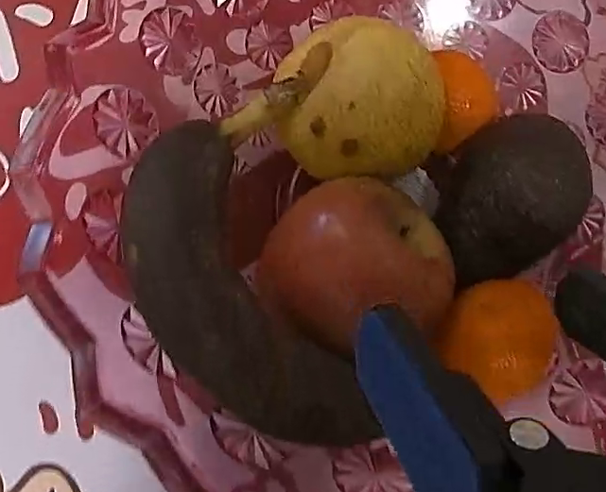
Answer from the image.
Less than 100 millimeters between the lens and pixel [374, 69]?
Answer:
no
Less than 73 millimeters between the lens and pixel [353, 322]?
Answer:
no
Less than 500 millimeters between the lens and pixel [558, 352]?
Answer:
yes
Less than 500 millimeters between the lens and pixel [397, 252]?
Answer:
yes
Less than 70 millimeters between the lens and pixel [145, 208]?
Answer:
no
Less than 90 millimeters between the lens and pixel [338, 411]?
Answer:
no
